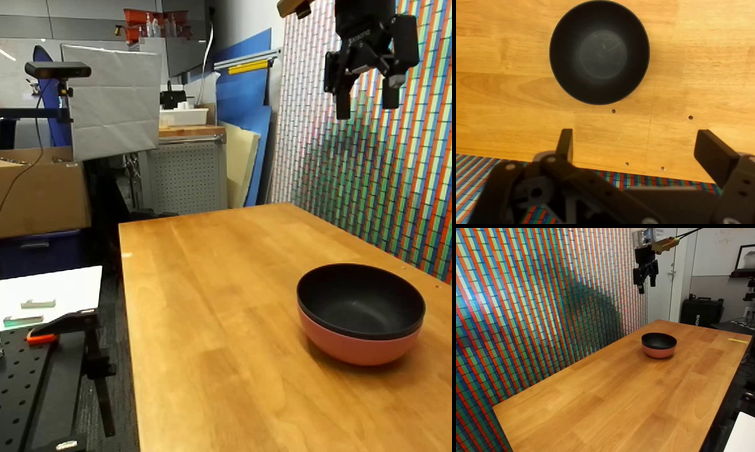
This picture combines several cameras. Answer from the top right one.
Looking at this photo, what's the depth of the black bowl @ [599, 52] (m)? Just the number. 0.462
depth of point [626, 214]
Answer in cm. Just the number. 7.2
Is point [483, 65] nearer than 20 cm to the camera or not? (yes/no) No
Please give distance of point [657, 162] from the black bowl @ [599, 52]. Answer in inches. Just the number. 11.1
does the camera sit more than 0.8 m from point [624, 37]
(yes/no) No
